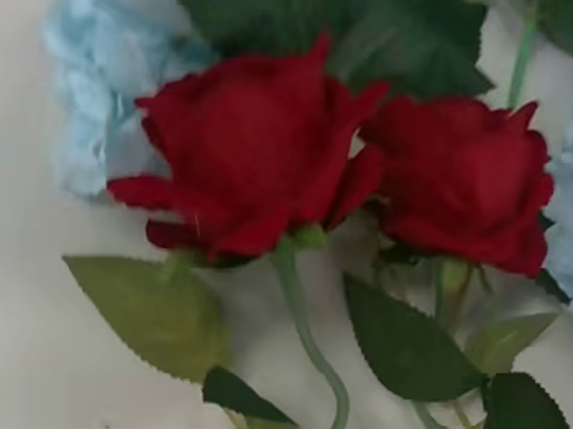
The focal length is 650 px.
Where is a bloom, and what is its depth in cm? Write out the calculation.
Location: (445, 175)
Edge pixels: (448, 251), (463, 97)
Apparent span = √((463 − 448)² + (251 − 97)²) = 155 px
True span ≈ 5.9 cm
Distance from the camera = focal length × true span / apparent span = 650 × 5.9 / 155 = 24.7 cm
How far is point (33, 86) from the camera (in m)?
0.258
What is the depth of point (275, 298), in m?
0.272
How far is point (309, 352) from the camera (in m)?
0.264
